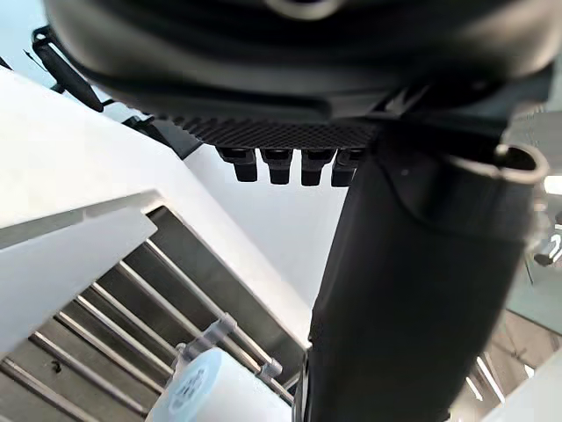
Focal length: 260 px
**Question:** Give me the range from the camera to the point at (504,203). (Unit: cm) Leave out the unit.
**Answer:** 4.2

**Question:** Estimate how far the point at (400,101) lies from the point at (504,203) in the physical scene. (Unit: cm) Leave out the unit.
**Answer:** 2.4

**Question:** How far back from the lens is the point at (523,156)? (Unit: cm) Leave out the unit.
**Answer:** 4.6

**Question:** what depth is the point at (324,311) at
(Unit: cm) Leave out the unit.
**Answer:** 6.5

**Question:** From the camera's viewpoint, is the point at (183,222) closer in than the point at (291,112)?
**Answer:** no

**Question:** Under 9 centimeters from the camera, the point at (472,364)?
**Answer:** yes

